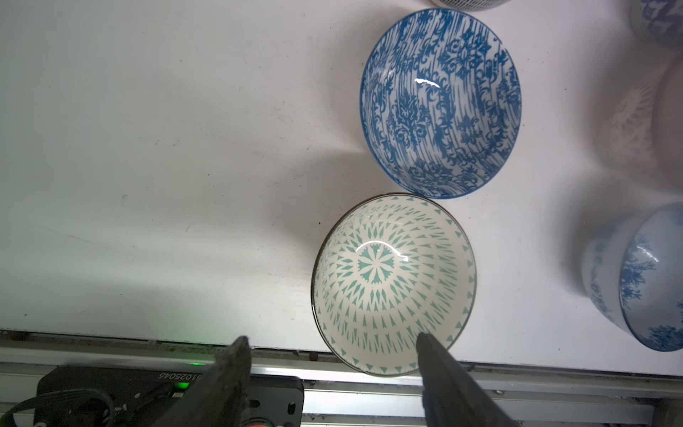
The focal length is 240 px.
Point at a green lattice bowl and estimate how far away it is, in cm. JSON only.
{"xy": [395, 283], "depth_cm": 21.7}
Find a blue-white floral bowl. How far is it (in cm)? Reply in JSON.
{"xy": [439, 85], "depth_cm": 20.0}
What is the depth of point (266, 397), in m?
0.201
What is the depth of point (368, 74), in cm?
15.4
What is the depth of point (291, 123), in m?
0.201
